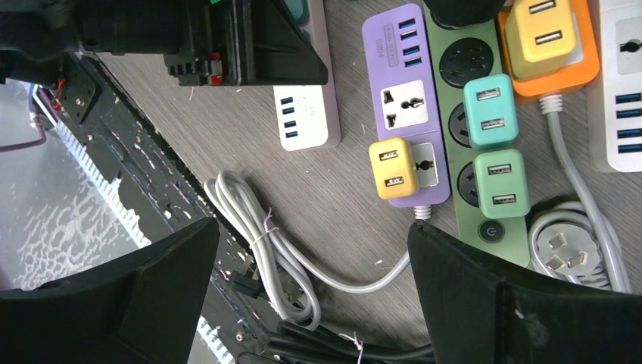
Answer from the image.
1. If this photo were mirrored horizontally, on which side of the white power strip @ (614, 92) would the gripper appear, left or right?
right
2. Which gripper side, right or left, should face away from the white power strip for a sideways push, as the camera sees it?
left
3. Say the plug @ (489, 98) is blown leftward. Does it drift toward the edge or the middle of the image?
the middle
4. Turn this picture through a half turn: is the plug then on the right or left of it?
left
